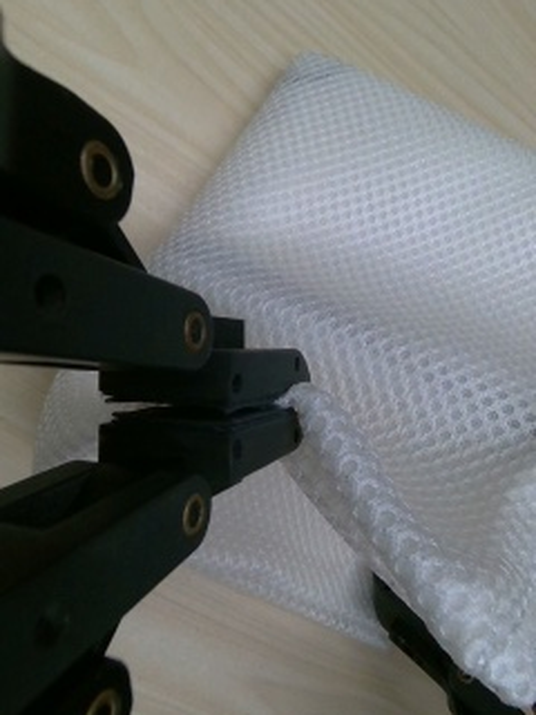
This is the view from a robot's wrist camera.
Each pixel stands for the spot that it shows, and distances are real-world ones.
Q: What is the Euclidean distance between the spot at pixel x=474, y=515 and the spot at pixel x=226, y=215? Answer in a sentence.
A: Between the spot at pixel x=474, y=515 and the spot at pixel x=226, y=215, the distance is 12.2 cm.
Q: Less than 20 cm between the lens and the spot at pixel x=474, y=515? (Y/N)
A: Y
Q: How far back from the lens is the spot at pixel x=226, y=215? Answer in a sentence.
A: The camera sees the spot at pixel x=226, y=215 at a depth of 17.1 cm.
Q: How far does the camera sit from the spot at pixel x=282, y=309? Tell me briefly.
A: The spot at pixel x=282, y=309 sits 13.8 cm from the camera.
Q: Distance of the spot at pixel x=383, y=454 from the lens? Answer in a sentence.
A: From the lens, the spot at pixel x=383, y=454 is about 11.7 cm away.
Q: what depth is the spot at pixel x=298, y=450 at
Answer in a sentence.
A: The scene depth at the spot at pixel x=298, y=450 is 10.8 cm.
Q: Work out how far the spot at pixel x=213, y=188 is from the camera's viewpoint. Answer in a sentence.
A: In this image, the depth of the spot at pixel x=213, y=188 is roughly 17.8 cm.
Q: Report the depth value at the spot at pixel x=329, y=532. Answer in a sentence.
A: Measured from the camera, the spot at pixel x=329, y=532 is 18.2 cm away.
